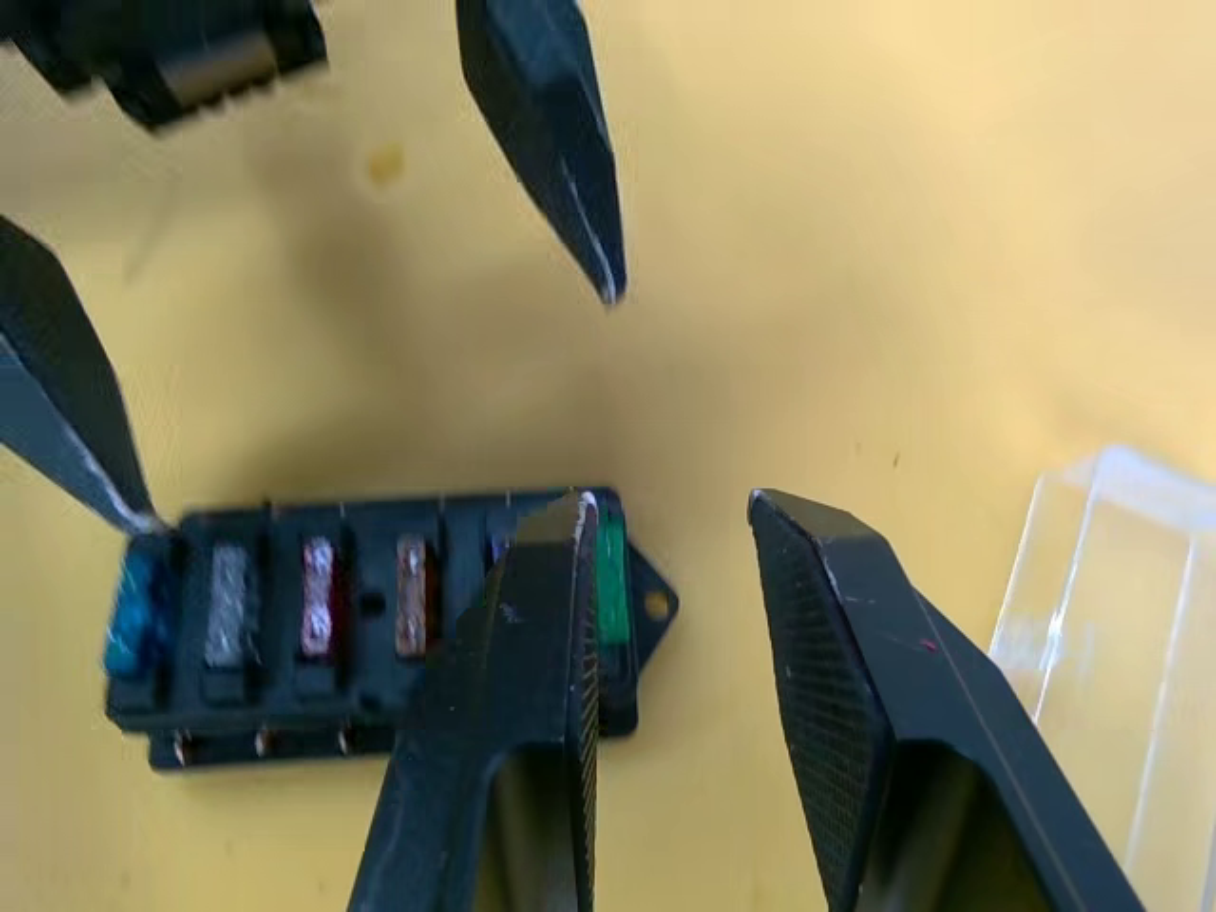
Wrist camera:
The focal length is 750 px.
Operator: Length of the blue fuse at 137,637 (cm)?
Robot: 2.2 cm
